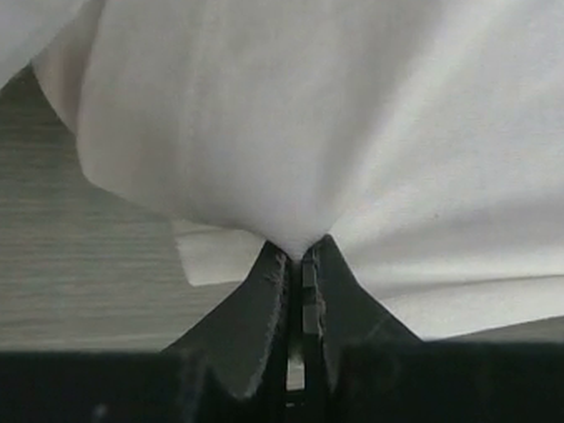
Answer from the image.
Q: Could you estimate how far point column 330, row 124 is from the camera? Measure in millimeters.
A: 171
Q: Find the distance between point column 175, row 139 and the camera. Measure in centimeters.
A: 16.2
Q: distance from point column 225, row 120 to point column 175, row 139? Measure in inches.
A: 0.5
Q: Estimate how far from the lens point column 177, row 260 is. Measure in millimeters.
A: 211
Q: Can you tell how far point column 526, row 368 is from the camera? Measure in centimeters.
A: 3.4
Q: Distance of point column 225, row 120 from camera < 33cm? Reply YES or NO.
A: YES
